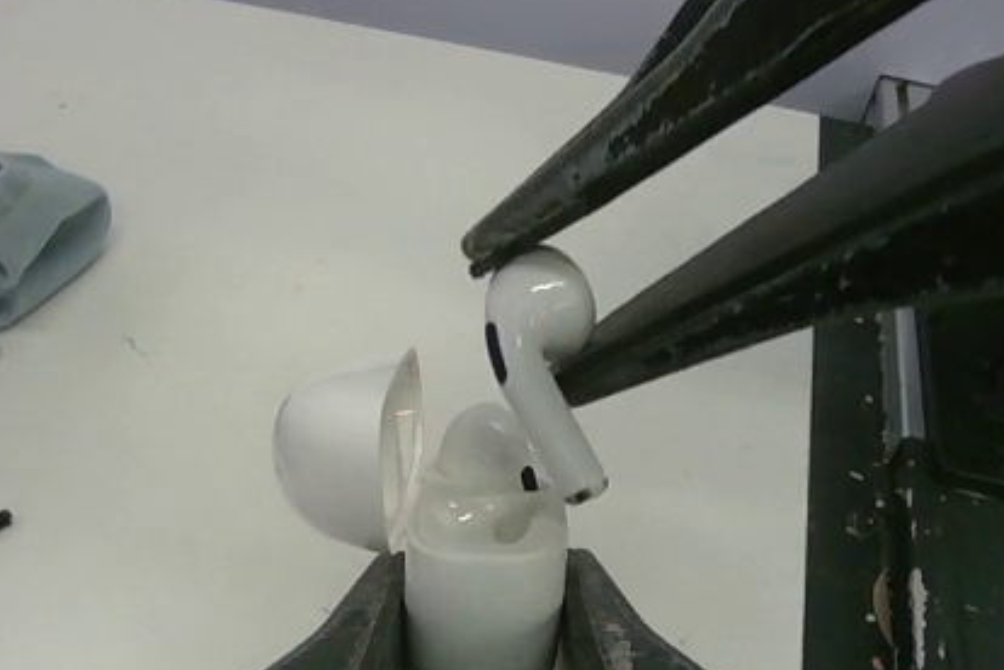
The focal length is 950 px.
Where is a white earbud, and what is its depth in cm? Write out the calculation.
Location: (542, 314)
Edges: (535, 251), (552, 483)
Apparent size = sqrt((552 - 535)^2 + (483 - 251)^2) = 233 px
Actual size ≈ 2.8 cm
Distance = focal length * actual size / apparent size = 950 * 2.8 / 233 = 11.4 cm
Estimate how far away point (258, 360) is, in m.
0.43
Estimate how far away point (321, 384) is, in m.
0.12
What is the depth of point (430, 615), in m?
0.11
